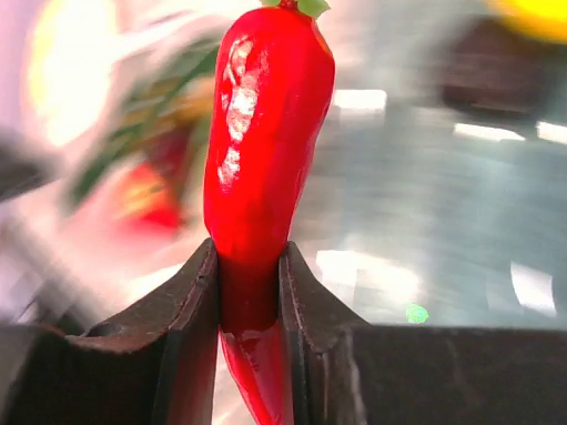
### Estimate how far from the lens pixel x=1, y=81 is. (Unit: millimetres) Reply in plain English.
654mm or so.

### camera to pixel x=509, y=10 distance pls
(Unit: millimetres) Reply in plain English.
About 207mm from the camera.

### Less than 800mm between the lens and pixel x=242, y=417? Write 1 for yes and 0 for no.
1

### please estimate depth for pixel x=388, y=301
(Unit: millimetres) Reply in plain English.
Somewhere near 302mm.

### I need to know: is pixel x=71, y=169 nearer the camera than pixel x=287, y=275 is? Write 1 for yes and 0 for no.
0

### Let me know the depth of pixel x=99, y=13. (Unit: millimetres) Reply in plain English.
It's roughly 510mm from the lens.

